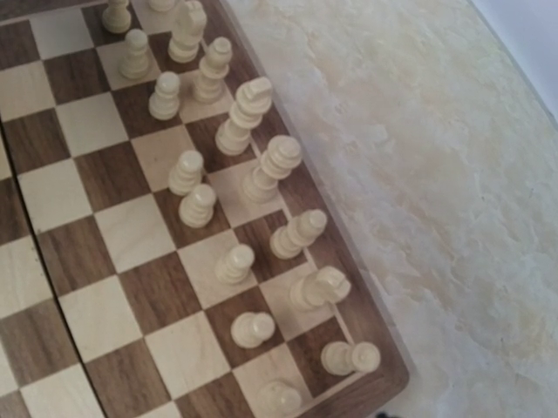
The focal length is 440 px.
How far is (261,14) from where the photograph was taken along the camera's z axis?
0.30 meters

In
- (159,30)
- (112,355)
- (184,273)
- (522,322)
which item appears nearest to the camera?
(112,355)

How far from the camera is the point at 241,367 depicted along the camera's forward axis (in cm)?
19.7

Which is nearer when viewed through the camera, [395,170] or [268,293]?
[268,293]

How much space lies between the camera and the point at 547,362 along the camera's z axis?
0.942 ft

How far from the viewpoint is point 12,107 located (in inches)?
7.92

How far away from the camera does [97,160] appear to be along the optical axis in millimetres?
207

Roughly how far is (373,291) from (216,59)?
0.16 metres

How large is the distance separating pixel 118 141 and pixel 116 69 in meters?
0.04

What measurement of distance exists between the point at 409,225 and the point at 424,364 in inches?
3.49

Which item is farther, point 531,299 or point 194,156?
point 531,299

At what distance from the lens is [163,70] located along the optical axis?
23.6cm

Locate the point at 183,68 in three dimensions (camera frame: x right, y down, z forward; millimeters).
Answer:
(-51, -79, 240)

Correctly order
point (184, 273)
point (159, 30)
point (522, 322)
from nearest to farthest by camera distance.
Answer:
point (184, 273) < point (159, 30) < point (522, 322)

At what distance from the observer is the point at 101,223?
198 millimetres

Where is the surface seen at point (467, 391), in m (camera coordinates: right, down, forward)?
(0.123, 0.116, 0.259)

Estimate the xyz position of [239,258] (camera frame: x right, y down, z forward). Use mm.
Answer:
(-15, 21, 187)

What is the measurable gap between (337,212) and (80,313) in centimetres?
15.8

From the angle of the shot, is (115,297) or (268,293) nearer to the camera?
(115,297)

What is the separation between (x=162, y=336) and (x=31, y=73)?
15.0 centimetres

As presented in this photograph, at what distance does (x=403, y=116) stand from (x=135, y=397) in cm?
25.4

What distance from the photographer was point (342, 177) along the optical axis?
0.919ft

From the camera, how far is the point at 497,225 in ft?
1.02
